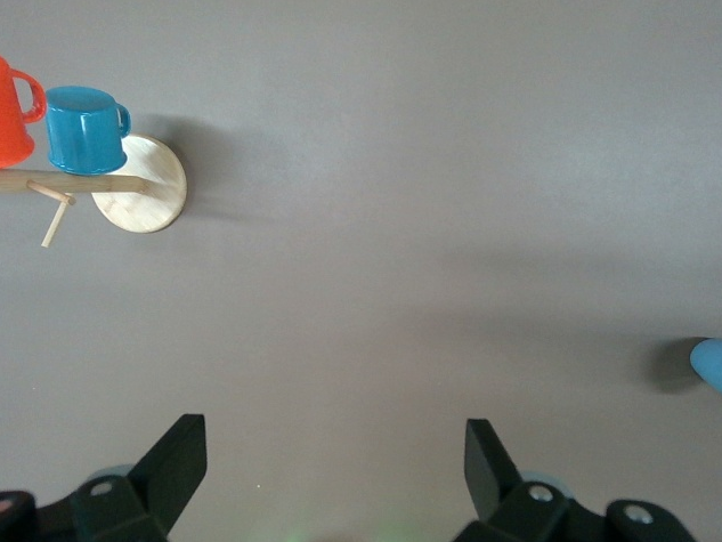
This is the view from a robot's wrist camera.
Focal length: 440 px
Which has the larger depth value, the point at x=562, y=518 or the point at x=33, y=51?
the point at x=33, y=51
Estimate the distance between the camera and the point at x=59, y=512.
roughly 10.5cm
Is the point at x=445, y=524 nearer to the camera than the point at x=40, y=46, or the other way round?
the point at x=40, y=46
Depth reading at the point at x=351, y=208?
roughly 60.1cm
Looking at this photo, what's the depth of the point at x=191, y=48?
roughly 57.4cm
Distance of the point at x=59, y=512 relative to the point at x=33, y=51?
roughly 69.3cm
